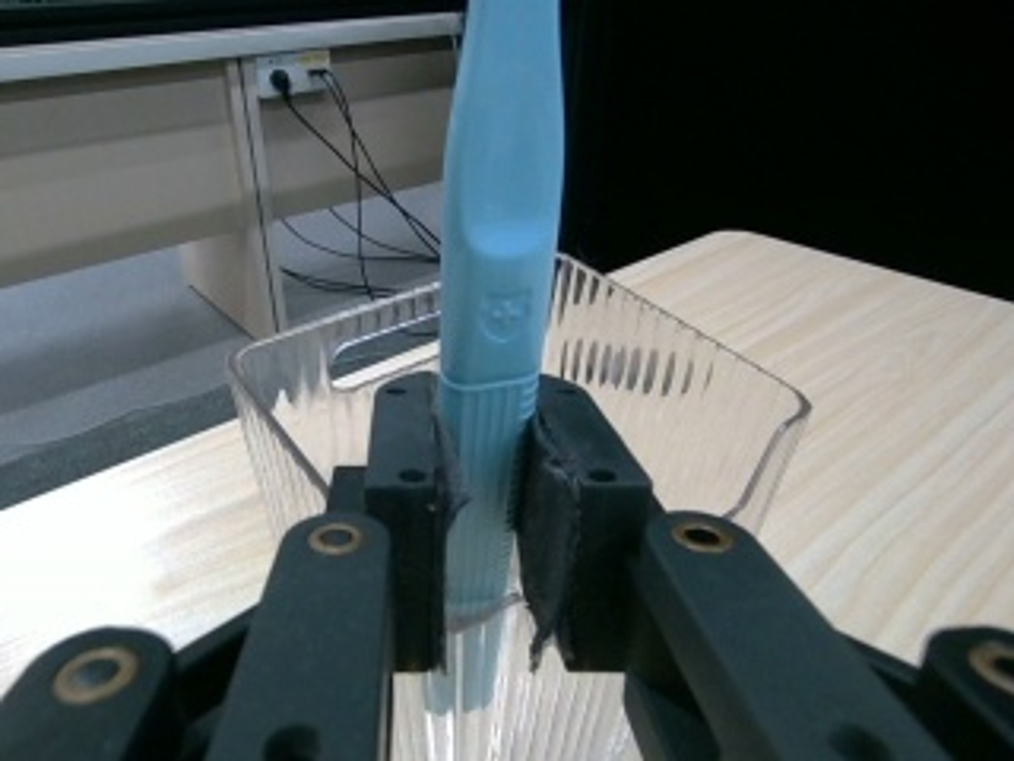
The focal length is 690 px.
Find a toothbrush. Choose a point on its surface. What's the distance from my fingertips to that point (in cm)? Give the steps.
Where the fingertips would meet: pixel (480, 426), depth ≈ 11.4 cm
Toothbrush: pixel (502, 141), depth ≈ 7.6 cm
Forward = object depth - fingertip depth = 7.6 - 11.4 = -3.8 cm
Right of the fingertips ≈ -0.1 cm
Down from the fingertips ≈ -3.4 cm
Straight-line distance = √(forward² + right² + down²) = √((-3.8)² + (-0.1)² + (-3.4)²) = 5.1 cm
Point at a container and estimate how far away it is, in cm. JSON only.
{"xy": [708, 416], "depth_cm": 17.7}
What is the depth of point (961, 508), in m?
0.276
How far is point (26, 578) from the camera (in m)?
0.256
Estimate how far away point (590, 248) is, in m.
1.371
